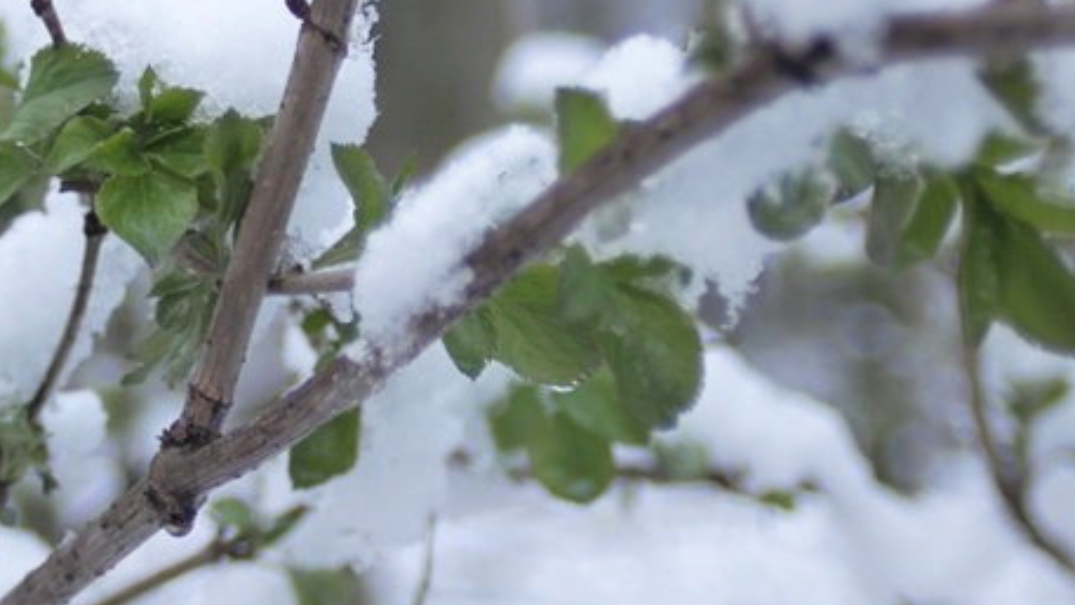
1. Please work out how wide the leaf cluster at pixel (584, 361) is.
A) 7.4 cm B) 4.3 cm
B
2. camera to the leaf cluster at pixel (584, 361) distance pls
A) 40.5 cm B) 58.6 cm
A
